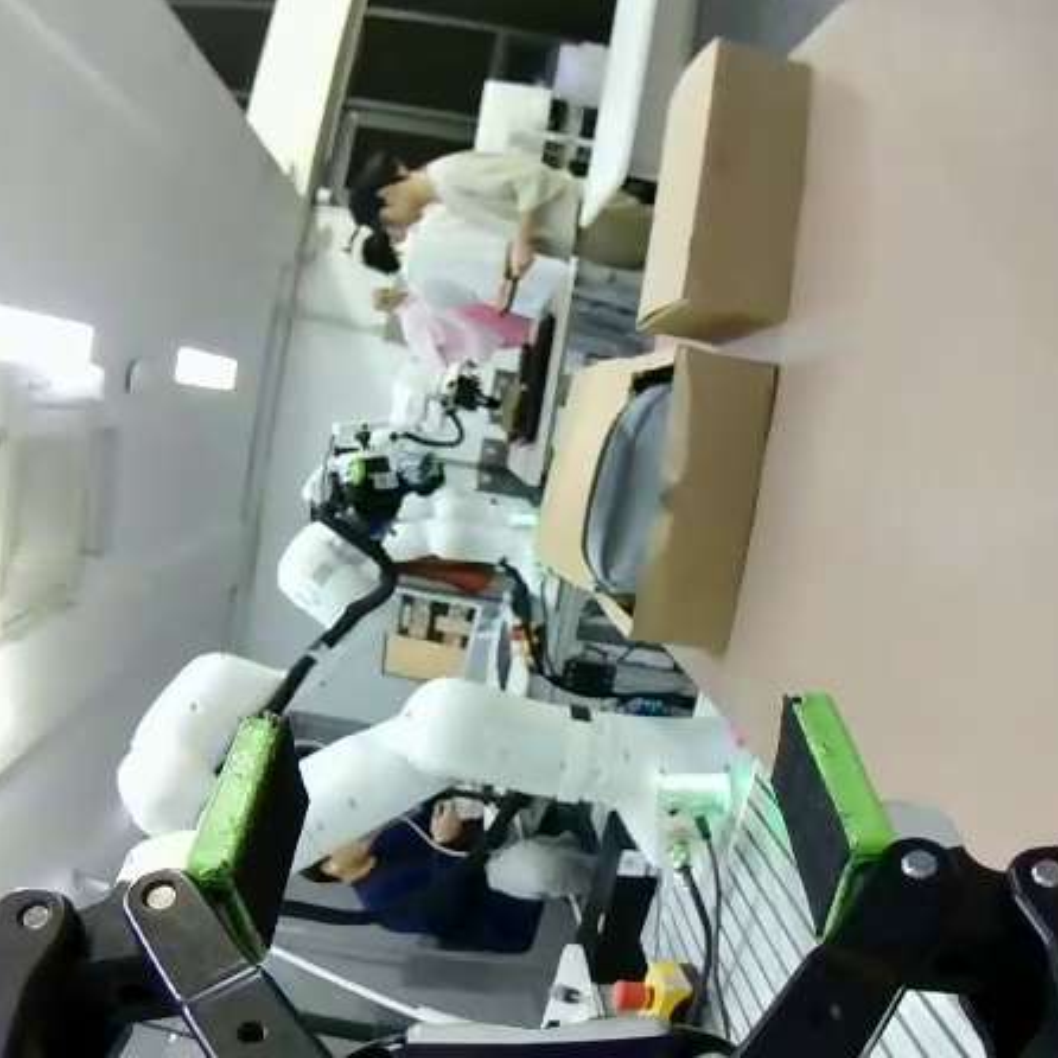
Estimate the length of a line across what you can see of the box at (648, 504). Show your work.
True span ≈ 24.8 cm
Edge pixels: (623, 632), (680, 346)
Apparent span = √((680 − 623)² + (632 − 346)²) = 292 px
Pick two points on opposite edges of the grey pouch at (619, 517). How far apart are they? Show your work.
True span ≈ 19.0 cm
Edge pixels: (602, 589), (652, 386)
Apparent span = √((652 − 602)² + (589 − 386)²) = 209 px
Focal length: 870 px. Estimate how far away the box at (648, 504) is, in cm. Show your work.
Depth = focal length × true span / apparent span = 870 × 24.8 / 292 = 73.9 cm
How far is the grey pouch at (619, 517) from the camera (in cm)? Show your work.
Depth = focal length × true span / apparent span = 870 × 19.0 / 209 = 79.1 cm
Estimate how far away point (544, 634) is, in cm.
255.0
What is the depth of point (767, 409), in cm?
66.9
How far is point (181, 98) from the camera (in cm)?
341.2
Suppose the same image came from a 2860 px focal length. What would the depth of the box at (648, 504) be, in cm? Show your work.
Depth = focal length × true span / apparent span = 2860 × 24.8 / 292 = 242.9 cm
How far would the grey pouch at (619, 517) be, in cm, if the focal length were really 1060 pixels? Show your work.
Depth = focal length × true span / apparent span = 1060 × 19.0 / 209 = 96.4 cm
